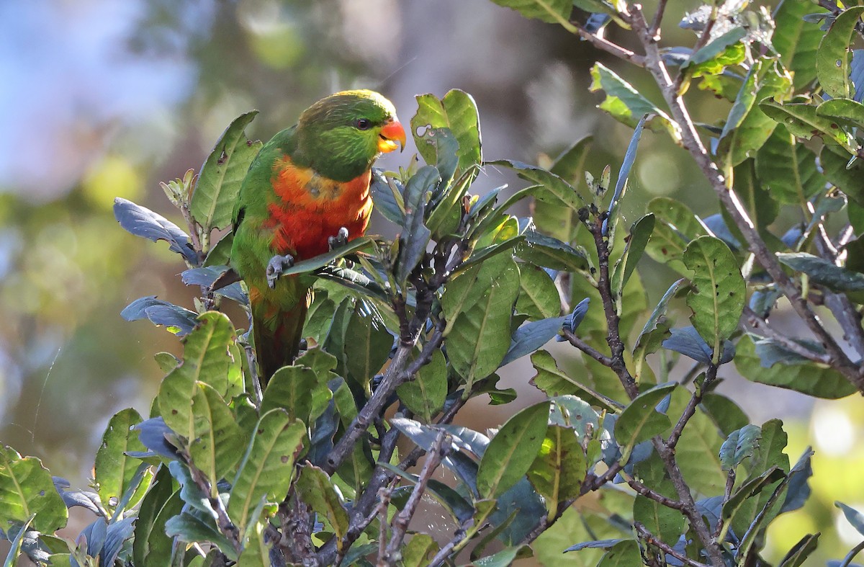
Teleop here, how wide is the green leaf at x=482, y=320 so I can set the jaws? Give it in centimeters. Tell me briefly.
Somewhere near 2.9 centimeters.
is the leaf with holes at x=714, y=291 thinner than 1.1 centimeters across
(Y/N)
N
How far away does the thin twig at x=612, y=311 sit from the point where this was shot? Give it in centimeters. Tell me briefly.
Roughly 47.7 centimeters.
